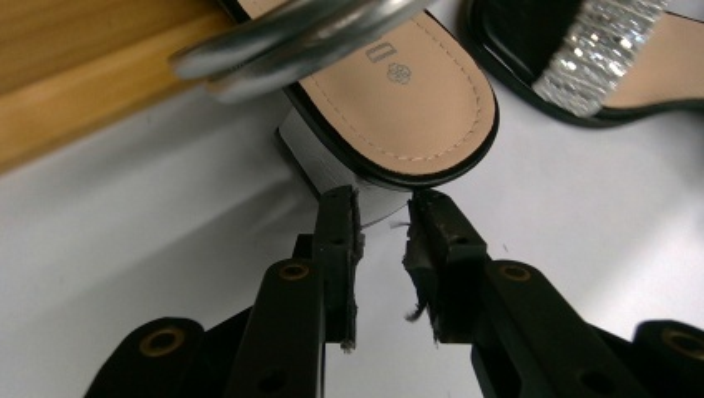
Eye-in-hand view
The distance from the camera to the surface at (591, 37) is 157 millimeters.
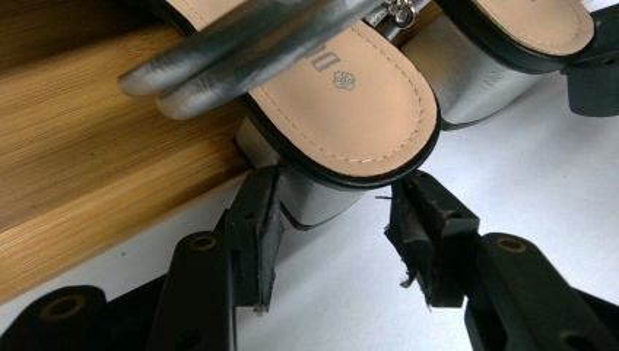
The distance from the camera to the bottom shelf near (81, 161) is 122 millimeters.
